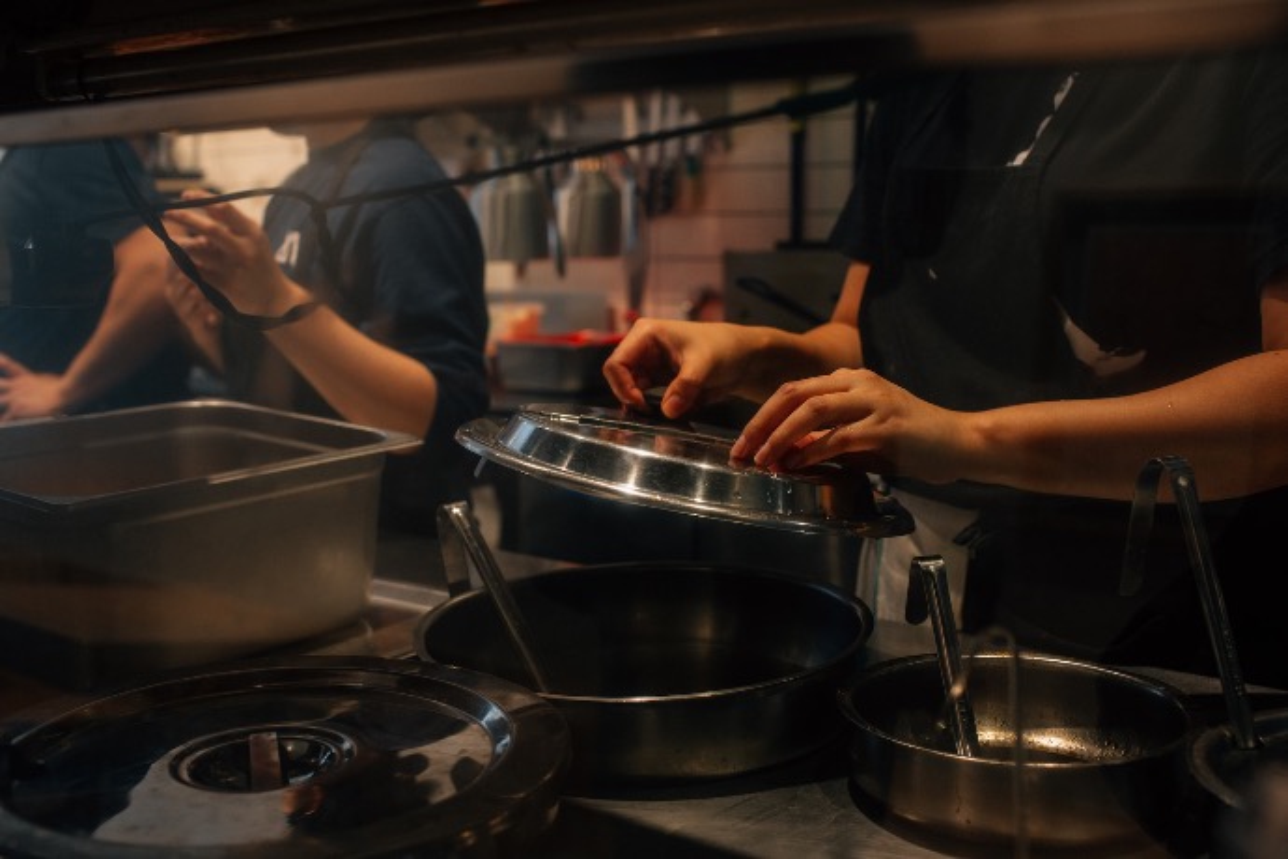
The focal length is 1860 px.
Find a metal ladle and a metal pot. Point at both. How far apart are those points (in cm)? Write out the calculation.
Metal ladle: at (1201, 576), depth ≈ 101.7 cm
Metal pot: at (671, 663), depth ≈ 125.0 cm
Gap across the image ≈ 29.7 cm
Depth gap = 125.0 − 101.7 = 23.3 cm
Total distance = √(gap across the image² + depth gap²) = √(29.7² + 23.3²) = 37.7 cm
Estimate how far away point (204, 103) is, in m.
1.124
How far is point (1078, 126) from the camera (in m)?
1.283
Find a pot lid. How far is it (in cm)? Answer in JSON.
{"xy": [676, 469], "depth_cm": 107.5}
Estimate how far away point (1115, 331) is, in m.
1.289
